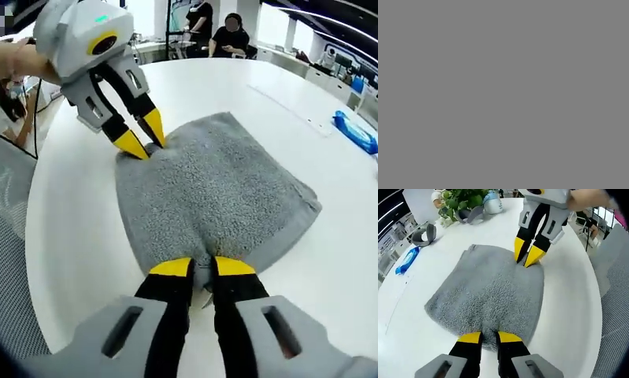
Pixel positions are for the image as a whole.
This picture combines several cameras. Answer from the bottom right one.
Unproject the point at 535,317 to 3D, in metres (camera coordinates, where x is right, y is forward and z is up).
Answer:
(0.047, 0.129, -0.047)

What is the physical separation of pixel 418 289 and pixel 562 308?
34.9cm

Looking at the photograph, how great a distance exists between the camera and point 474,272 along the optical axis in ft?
0.535

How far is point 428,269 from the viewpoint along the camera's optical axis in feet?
0.789

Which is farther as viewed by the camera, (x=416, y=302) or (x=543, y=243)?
(x=416, y=302)

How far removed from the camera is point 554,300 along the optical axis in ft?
0.506

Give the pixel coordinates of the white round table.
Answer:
[570, 328]

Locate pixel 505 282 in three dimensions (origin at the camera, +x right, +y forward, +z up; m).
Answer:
(0.003, 0.152, 0.002)

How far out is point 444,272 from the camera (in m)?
0.219

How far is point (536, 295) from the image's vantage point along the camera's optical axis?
146 millimetres

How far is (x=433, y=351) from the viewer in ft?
0.353

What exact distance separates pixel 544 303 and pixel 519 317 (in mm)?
59

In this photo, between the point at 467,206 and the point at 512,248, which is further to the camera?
the point at 467,206

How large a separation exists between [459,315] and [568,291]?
197mm

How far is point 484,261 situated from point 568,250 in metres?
0.249

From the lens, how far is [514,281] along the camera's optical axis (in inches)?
6.06

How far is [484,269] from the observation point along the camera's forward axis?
0.167 m

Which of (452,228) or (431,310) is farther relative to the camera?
(452,228)
